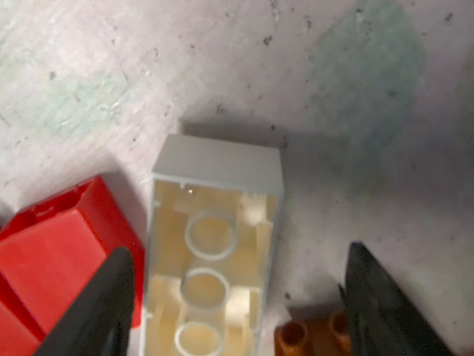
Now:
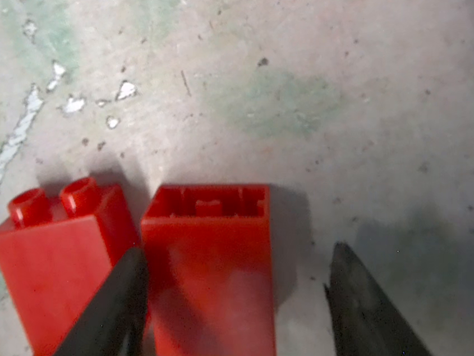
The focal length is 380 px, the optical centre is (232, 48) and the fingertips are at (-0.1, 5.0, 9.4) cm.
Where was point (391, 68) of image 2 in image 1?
[154, 38]
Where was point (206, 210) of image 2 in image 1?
[45, 217]
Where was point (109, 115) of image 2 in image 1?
out of view
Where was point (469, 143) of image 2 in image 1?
[245, 74]
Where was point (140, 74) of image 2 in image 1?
out of view
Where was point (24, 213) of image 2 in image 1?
out of view
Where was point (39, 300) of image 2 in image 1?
out of view
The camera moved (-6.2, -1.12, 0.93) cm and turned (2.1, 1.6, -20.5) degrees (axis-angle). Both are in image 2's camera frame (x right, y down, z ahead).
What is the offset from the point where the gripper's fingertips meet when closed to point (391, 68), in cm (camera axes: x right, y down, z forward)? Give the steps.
In image 1: (154, 38)
Lens distortion: small
With the camera's turn undone = (154, 38) rotated by (-2.1, -1.6, 20.5) degrees = (149, 23)
Disparity in x = 149 - 391 = -242 px
Pixels from centre = 149 - 232 = -83 px
Depth = (focal length * move right - pixels from centre * move ahead) / disparity = (380 * (-6.2) - (-83) * 0.93) / (-242) = (-2356 - (-77.19)) / (-242) = -2278.81 / (-242) = 9.4 cm
Right of the camera = (x - centre x) * depth / focal length = (391 - 232) * 9.4 / 380 = 3.9 cm
Down from the camera = (y - centre y) * depth / focal length = (68 - 48) * 9.4 / 380 = 0.5 cm
Offset = (right, down, depth) - fingertips = (3.9, 0.5, 9.4) - (-0.1, 5.0, 9.4) = (4.0, -4.5, 0.0) cm
Would the fingertips close on that exact spot? no
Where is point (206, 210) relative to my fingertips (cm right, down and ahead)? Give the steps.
In image 1: (45, 217)
Lens distortion: small
With the camera's turn undone = (45, 217) rotated by (-2.1, -1.6, 20.5) degrees = (-23, 156)
Disparity in x = -23 - 206 = -229 px
Pixels from centre = -23 - 232 = -255 px
Depth = (focal length * move right - pixels from centre * move ahead) / disparity = (380 * (-6.2) - (-255) * 0.93) / (-229) = (-2356 - (-237.15)) / (-229) = -2118.85 / (-229) = 9.3 cm
Right of the camera ~ -0.7 cm
Down from the camera ~ 3.7 cm
Offset = (right, down, depth) - fingertips = (-0.7, 3.7, 9.3) - (-0.1, 5.0, 9.4) = (-0.6, -1.3, -0.1) cm
Would the fingertips close on that exact spot? maybe
